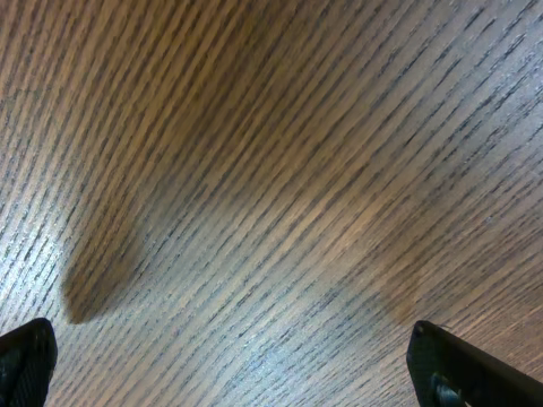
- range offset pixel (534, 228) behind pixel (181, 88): 0.8 inches
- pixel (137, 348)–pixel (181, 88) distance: 2.9 inches
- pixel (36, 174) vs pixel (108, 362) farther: Pixel (108, 362)
